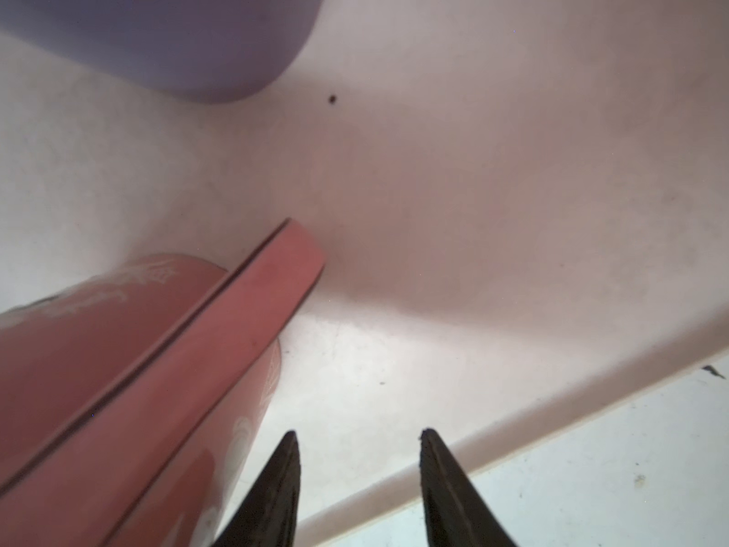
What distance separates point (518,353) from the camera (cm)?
13.7

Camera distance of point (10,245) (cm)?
12.2

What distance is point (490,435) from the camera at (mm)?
148

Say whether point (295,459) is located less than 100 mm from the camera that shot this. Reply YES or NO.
YES

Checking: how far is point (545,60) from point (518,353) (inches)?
4.1

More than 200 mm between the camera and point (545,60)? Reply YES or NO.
NO

